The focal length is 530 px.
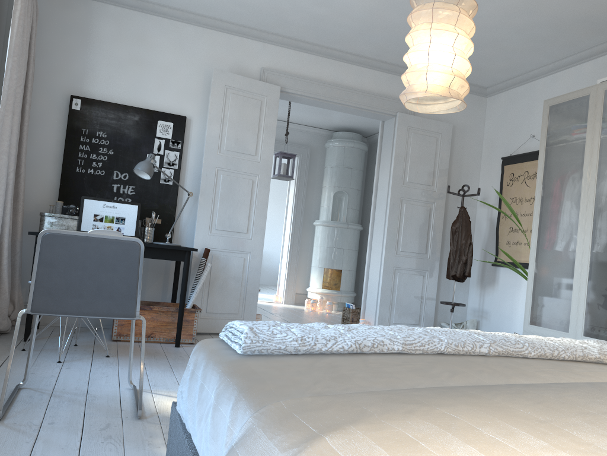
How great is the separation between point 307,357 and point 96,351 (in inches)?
106

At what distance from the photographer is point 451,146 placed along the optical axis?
5.71 meters

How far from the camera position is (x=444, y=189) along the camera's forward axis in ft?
18.3

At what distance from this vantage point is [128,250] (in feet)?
7.51

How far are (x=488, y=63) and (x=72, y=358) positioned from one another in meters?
4.42

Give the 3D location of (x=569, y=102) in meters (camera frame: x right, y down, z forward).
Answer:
(3.48, -1.76, 6.87)

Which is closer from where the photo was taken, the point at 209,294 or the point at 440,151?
the point at 209,294

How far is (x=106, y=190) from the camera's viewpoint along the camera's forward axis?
444 cm

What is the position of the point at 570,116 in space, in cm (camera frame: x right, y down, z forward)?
(335, -151, 659)

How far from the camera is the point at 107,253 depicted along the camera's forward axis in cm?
226

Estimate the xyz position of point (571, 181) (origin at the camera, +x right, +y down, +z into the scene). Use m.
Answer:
(3.14, -0.66, 6.15)

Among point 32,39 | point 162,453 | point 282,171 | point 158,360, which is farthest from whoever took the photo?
point 282,171

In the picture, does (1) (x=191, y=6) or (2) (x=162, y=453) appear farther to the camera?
(1) (x=191, y=6)

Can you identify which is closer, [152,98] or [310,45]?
[152,98]

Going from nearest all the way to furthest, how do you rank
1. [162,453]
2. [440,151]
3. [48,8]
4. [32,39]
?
[162,453]
[32,39]
[48,8]
[440,151]

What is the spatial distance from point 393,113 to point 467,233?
1.43 m

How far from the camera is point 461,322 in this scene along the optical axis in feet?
18.3

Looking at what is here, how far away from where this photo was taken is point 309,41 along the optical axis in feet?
16.4

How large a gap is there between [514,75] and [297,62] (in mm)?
2199

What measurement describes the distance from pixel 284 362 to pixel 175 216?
11.8 ft

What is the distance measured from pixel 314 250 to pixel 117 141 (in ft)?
13.7

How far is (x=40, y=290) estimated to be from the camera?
2213mm

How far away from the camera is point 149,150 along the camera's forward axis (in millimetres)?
4560
